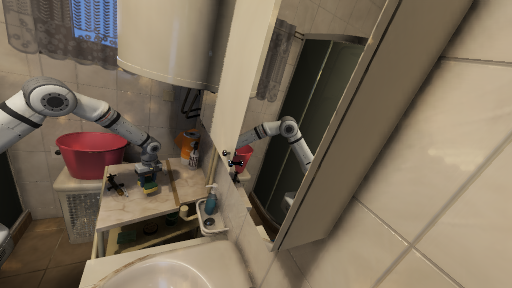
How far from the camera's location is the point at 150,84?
1320mm

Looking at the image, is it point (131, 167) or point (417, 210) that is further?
point (131, 167)

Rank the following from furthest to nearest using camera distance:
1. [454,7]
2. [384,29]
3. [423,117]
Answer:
[423,117] > [454,7] > [384,29]

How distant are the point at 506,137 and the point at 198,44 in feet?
2.539

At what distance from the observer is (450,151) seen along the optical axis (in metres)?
0.241

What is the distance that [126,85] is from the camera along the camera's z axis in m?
1.264

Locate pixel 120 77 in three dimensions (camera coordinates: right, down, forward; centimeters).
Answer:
(-90.5, -44.4, 122.9)

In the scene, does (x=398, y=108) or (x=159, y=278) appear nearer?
(x=398, y=108)

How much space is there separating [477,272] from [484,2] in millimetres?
323

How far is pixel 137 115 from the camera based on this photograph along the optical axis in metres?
1.379

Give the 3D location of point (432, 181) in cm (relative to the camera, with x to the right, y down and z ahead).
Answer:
(24.5, 5.2, 25.5)

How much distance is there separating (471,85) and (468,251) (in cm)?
20.4

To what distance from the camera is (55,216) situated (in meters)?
1.474

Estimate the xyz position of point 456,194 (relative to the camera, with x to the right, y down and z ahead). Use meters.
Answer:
(0.257, 0.065, 0.235)

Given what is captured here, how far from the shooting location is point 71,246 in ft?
4.371

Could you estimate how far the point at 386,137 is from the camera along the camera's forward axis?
0.981 feet

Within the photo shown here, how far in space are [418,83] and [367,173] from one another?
0.520 ft

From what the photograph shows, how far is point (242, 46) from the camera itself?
0.468 m

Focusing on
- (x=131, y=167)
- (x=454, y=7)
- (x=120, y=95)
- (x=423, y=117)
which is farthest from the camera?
(x=120, y=95)

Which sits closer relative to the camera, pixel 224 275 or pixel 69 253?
pixel 224 275

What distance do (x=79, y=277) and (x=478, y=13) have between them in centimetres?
199.8

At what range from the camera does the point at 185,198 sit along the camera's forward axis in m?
1.012

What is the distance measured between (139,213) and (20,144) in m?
1.071
